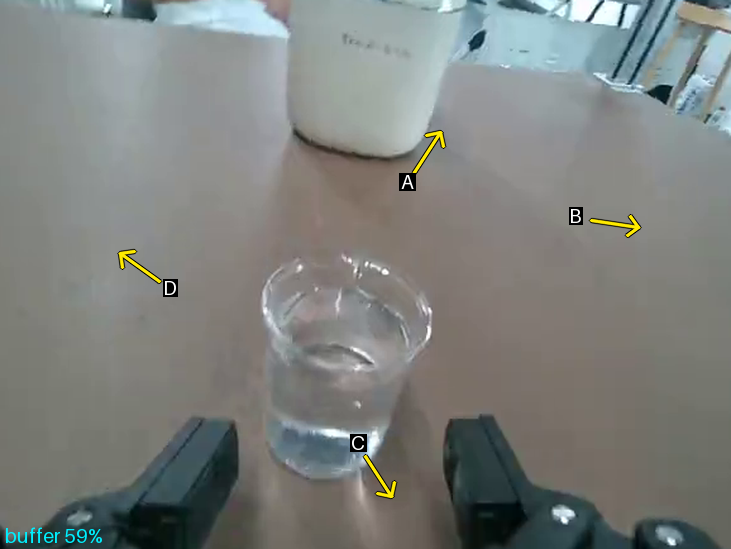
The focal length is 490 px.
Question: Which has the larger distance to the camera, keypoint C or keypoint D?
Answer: keypoint D

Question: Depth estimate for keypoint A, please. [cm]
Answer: about 49 centimetres

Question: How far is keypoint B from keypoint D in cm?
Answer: about 39 centimetres

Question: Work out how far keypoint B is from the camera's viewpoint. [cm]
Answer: about 41 centimetres

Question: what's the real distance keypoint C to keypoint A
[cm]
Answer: about 38 centimetres

